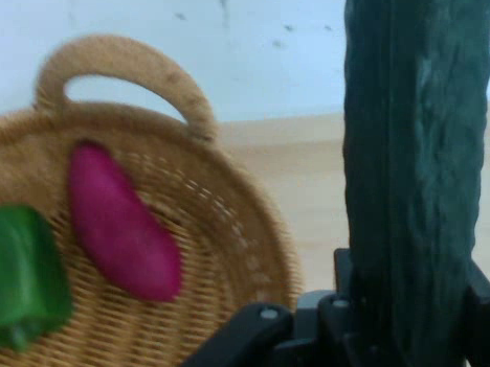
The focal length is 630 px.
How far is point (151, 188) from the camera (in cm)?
42.2
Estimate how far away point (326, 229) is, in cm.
42.9
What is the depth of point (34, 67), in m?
0.474
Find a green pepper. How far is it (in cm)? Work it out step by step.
Pixel: (17, 295)
Opposite edges: (17, 205), (17, 350)
Apparent size = 350 - 205 = 145 px
Actual size ≈ 8.6 cm
Distance = focal length · actual size / apparent size = 630 · 8.6 / 145 = 37.4 cm
